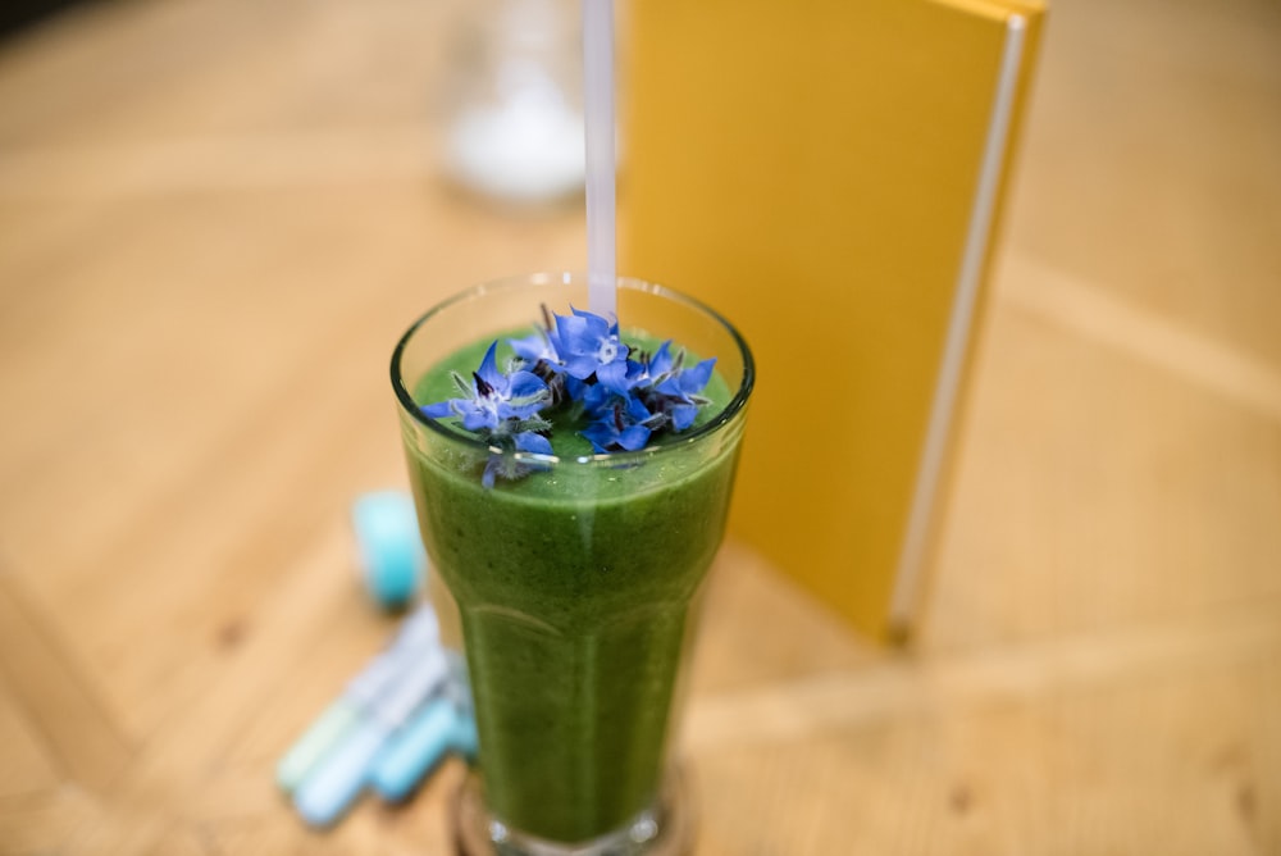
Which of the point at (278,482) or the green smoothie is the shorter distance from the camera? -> the green smoothie
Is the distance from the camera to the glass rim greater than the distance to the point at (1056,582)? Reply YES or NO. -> NO
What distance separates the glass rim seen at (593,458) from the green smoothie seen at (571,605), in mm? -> 45 millimeters
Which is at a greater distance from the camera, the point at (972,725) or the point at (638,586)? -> the point at (972,725)
